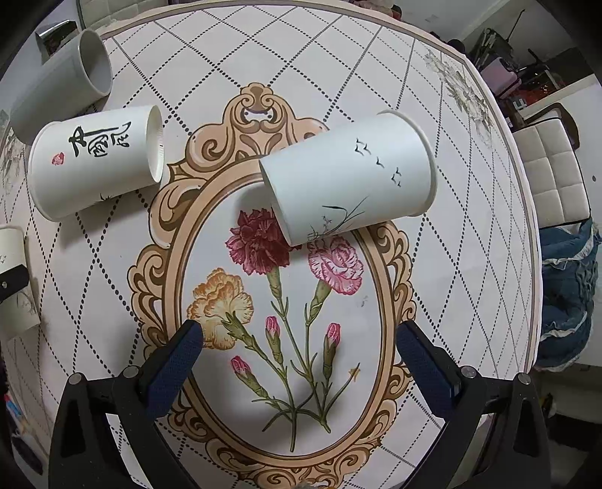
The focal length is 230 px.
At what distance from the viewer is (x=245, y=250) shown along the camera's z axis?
15.1 centimetres

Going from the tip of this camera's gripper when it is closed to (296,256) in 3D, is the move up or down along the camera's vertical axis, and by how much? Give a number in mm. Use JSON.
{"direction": "up", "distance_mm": 36}

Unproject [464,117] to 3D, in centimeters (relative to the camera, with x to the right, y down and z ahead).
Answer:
(23.4, -19.6, 22.3)

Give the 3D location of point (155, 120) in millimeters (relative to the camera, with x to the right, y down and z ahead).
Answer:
(-95, -89, 112)

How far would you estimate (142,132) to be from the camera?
3.62 inches

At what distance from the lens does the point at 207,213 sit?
147 millimetres

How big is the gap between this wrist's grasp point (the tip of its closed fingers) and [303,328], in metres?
0.031

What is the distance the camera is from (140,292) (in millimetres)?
133

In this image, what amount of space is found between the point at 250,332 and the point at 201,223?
8.1 centimetres

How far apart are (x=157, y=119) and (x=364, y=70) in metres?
0.212

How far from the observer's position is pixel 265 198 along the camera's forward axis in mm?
156

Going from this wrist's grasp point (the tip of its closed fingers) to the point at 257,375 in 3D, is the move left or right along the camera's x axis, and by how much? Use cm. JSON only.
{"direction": "left", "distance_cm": 3.1}

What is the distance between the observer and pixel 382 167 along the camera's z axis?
10.5cm

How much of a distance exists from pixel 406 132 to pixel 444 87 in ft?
0.851

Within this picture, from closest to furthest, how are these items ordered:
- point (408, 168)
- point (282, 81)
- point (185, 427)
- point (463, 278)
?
point (408, 168), point (185, 427), point (282, 81), point (463, 278)

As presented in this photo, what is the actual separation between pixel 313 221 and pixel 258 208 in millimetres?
56

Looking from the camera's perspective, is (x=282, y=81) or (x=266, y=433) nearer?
(x=266, y=433)

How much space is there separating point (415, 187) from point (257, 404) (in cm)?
17.9

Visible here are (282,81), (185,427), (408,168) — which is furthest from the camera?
(282,81)

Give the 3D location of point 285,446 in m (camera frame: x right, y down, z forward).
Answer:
(-0.012, 0.161, 0.146)

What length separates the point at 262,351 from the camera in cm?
14.9

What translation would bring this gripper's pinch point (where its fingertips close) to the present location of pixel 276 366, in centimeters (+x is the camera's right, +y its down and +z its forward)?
(-1.7, 4.2, 2.1)

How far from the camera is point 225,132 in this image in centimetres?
15.2

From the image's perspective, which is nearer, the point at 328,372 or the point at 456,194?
the point at 328,372

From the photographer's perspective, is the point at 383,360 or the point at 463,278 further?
the point at 463,278

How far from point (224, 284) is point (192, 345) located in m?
0.055

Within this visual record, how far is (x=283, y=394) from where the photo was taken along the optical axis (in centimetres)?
15.0
